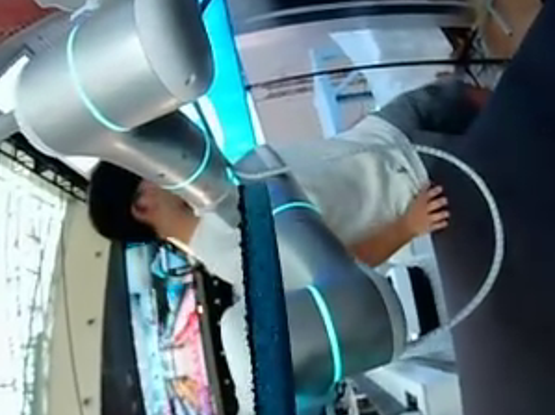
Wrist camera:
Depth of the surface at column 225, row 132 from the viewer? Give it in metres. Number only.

1.570

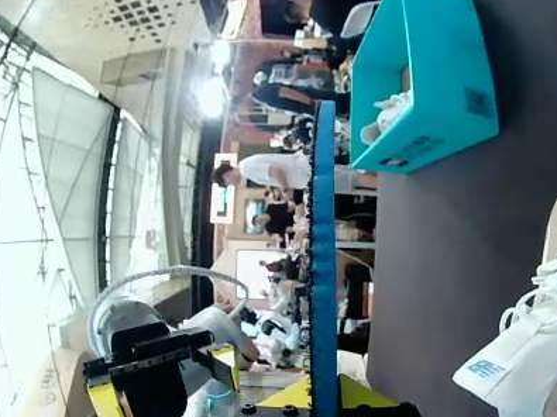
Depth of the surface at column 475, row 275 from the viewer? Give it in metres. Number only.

0.362

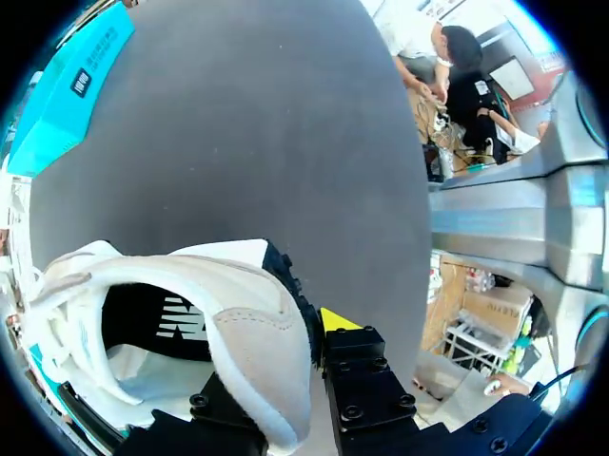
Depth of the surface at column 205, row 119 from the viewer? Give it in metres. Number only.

0.227

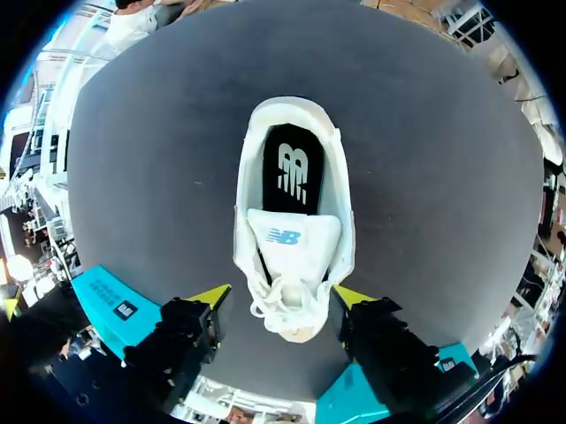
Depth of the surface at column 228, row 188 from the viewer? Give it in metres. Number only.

0.237

